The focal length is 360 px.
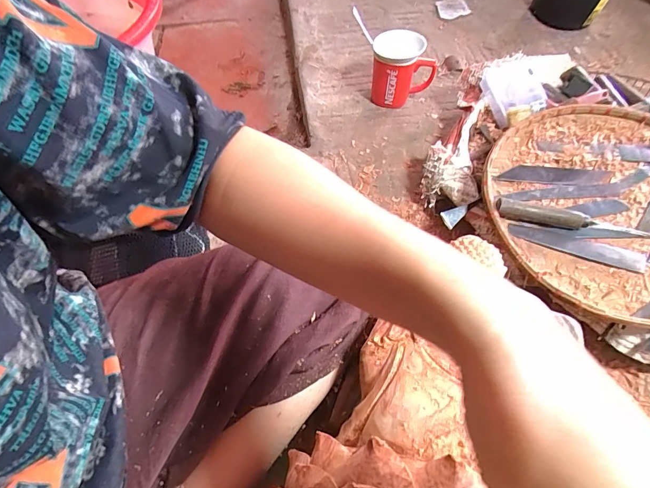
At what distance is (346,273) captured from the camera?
0.535 ft

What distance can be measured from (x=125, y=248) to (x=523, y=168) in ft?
1.68

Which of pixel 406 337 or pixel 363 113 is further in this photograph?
pixel 363 113

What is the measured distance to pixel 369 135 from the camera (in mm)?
659

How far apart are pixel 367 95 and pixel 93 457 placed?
0.69 m

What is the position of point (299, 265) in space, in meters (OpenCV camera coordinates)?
(-0.014, 0.011, 0.192)

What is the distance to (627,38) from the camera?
0.82 m

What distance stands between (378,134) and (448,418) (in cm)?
53.4

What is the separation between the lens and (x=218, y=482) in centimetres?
30.1

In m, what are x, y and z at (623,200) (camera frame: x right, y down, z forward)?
(0.366, -0.054, 0.440)

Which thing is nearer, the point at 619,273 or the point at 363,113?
the point at 619,273

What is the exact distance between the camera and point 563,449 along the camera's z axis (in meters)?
0.10

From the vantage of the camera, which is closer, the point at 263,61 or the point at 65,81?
the point at 65,81

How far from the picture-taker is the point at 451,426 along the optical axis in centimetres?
22.2

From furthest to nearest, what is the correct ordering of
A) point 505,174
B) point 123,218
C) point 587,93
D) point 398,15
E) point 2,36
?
1. point 398,15
2. point 587,93
3. point 505,174
4. point 123,218
5. point 2,36

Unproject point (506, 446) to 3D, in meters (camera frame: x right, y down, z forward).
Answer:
(0.056, 0.062, 0.110)

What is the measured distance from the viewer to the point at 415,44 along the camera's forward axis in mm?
640

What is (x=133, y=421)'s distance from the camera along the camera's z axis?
0.951 ft

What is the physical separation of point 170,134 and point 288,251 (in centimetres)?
9.2

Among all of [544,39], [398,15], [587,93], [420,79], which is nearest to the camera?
[587,93]

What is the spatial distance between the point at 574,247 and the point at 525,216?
0.202ft

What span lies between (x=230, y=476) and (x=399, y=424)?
0.548ft

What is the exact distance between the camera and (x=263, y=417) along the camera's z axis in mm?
308
